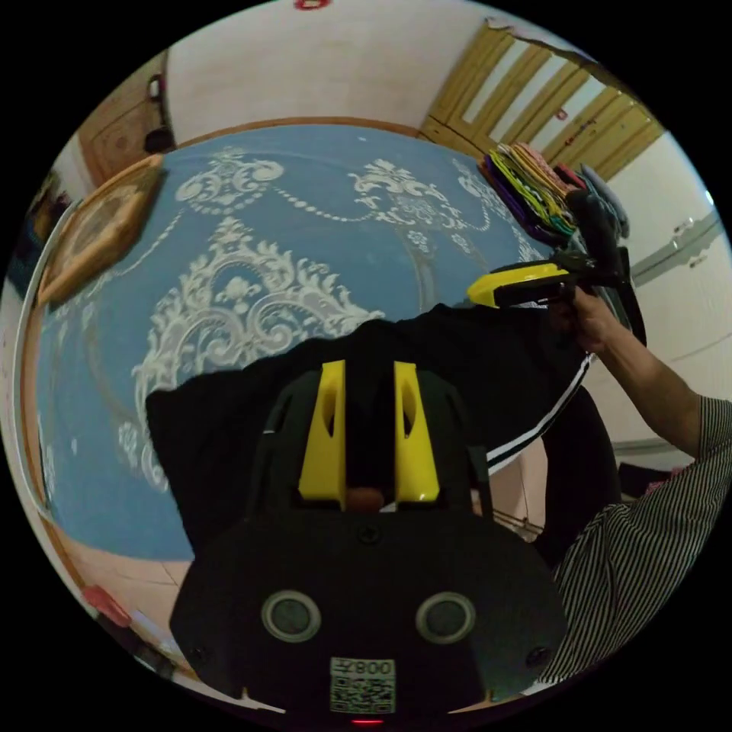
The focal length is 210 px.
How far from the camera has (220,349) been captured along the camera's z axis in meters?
0.282

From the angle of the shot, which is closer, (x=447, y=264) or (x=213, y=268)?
(x=213, y=268)

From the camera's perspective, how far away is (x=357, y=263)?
0.378 m

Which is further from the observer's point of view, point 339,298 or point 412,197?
point 412,197

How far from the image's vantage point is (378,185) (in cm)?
44.8

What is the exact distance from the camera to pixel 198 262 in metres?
0.290

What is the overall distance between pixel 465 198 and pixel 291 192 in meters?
0.586

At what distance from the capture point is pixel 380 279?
38.4 cm

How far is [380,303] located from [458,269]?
0.794 ft

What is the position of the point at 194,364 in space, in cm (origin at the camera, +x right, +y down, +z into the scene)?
(-26.9, -1.7, 26.2)

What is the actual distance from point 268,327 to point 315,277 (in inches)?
4.85

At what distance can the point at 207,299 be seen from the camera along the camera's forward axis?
287 millimetres

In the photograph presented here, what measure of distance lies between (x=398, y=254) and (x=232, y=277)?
1.080 ft

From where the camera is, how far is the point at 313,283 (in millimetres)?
346

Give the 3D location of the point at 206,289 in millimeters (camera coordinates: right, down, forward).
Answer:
(-283, -148, 289)

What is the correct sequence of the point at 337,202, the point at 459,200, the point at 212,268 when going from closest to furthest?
the point at 212,268 → the point at 337,202 → the point at 459,200

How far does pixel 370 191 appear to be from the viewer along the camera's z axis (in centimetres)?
43.5

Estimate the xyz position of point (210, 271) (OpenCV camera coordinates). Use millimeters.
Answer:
(-288, -188, 295)

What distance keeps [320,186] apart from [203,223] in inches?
11.39

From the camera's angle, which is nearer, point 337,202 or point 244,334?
point 244,334

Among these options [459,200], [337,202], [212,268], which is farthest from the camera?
[459,200]

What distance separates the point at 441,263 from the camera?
0.438 meters
